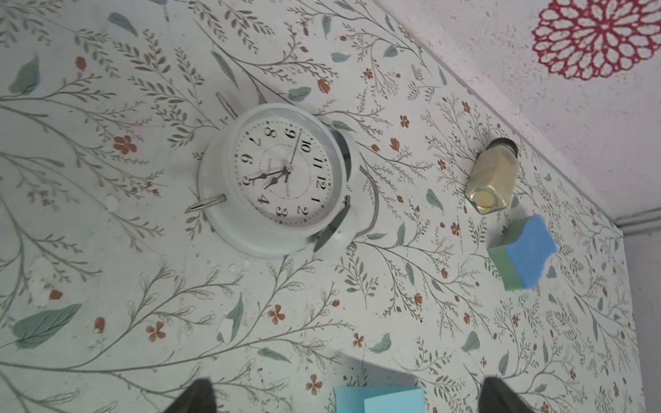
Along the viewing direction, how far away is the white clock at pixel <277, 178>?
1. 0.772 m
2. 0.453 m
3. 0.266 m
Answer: 3. 0.266 m
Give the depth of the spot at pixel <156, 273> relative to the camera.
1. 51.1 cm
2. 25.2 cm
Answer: 2. 25.2 cm
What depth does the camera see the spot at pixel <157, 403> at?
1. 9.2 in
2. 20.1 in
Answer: 1. 9.2 in
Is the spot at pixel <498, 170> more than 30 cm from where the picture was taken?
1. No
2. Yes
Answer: 2. Yes
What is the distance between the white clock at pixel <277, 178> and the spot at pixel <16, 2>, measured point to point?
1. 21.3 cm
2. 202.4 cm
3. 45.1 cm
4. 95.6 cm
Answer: 1. 21.3 cm
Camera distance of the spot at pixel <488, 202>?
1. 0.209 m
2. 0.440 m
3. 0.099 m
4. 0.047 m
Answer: 2. 0.440 m
